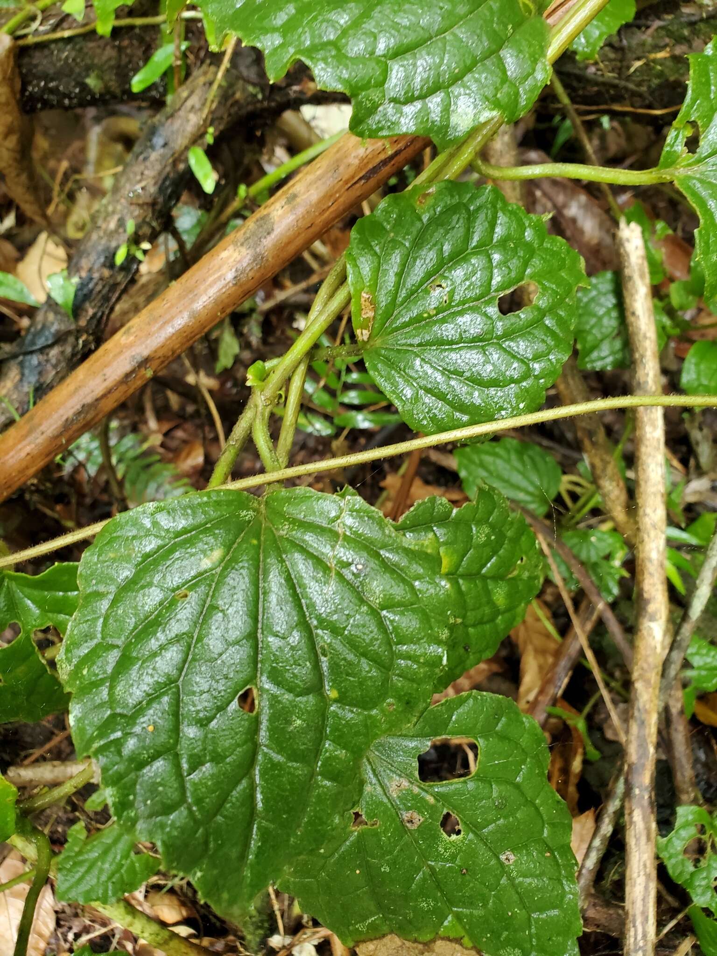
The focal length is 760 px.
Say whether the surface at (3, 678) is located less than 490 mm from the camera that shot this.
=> Yep.
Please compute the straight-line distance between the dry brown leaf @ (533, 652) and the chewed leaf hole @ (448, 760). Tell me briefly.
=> Roughly 51 mm in a straight line.
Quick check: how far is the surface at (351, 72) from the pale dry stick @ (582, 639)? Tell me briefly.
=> Around 187 mm.
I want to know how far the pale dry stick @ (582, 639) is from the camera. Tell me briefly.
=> Approximately 257 mm.
